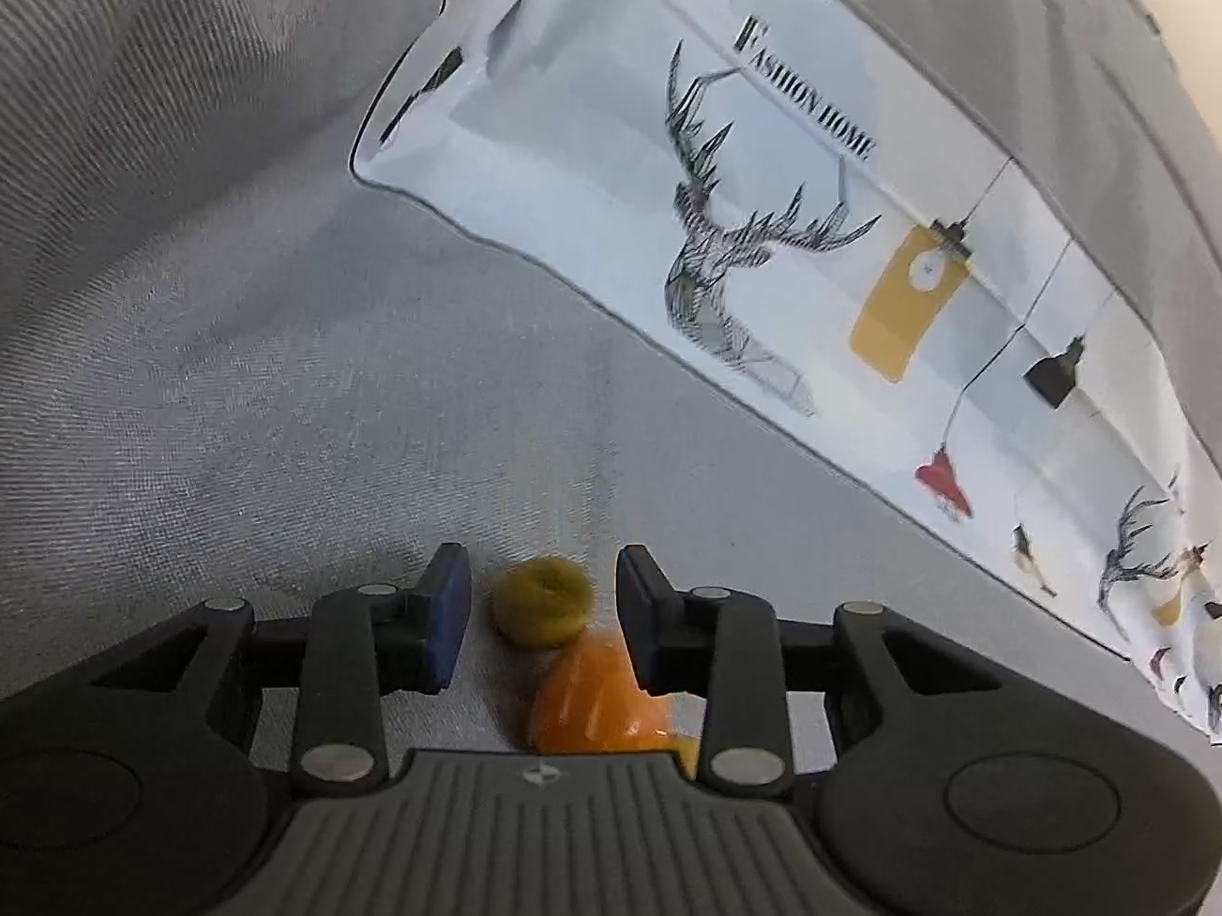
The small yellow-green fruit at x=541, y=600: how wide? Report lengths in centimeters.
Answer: ~2.8 centimeters
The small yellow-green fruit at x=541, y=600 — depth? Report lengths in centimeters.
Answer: ~17.6 centimeters
